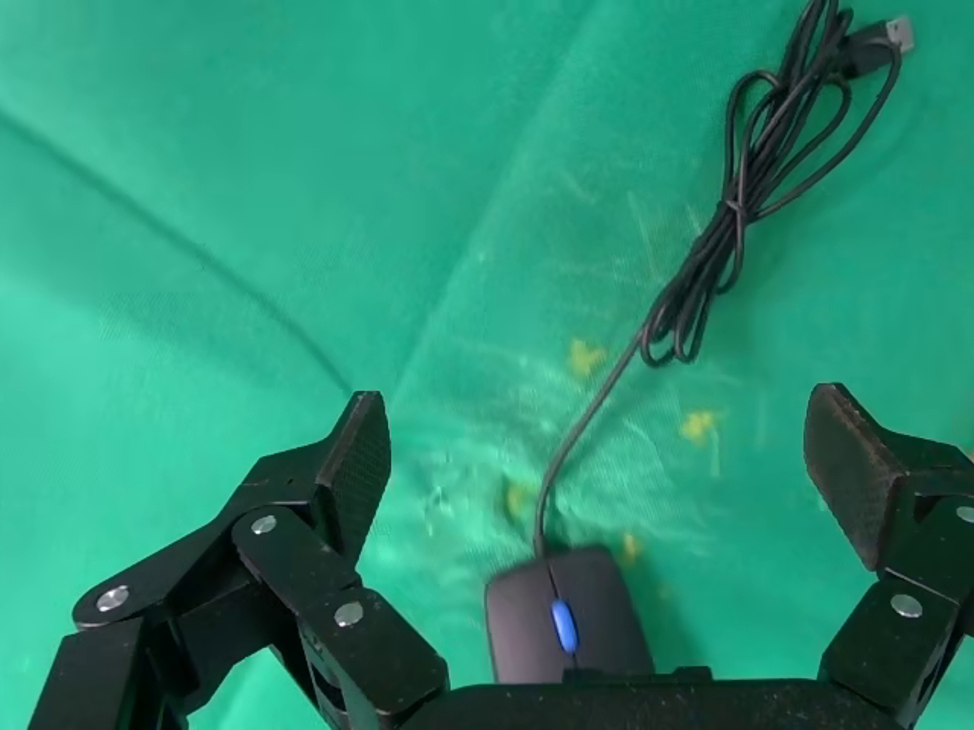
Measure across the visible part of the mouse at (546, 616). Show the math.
Physical size ≈ 5.5 cm
Endpoints: (488, 621), (633, 609)
Apparent size = √((633 - 488)² + (621 - 609)²) = 145 px
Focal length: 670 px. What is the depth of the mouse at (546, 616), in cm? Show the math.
Distance = focal length · physical size / apparent size = 670 · 5.5 / 145 = 25.4 cm
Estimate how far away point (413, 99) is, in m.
0.210
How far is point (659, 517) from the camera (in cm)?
26.6
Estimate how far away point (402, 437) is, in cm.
23.2
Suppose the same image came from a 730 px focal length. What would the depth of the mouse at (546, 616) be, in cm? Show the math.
Distance = focal length · physical size / apparent size = 730 · 5.5 / 145 = 27.7 cm
